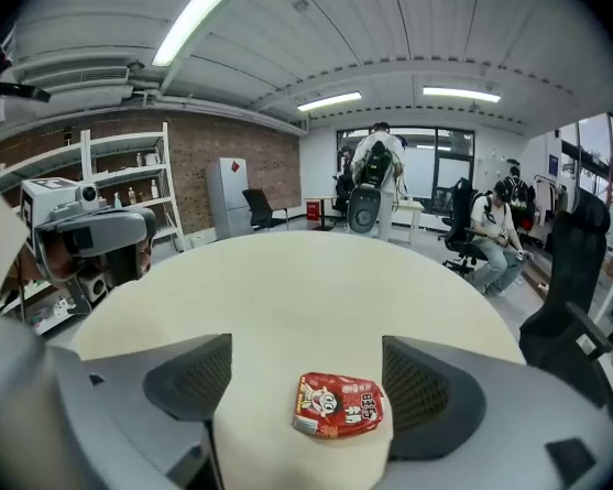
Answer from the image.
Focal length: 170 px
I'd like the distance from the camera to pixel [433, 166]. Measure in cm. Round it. Roughly 338 cm.
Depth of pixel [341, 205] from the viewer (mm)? The camera is 4199 mm from pixel [341, 205].
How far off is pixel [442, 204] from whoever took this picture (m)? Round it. Somewhere near 3.53 m.
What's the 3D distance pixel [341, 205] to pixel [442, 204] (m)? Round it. Straight line: 2.63 m.
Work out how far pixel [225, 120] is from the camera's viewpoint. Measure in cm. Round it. Its depth is about 272 cm.
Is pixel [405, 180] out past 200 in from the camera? nope
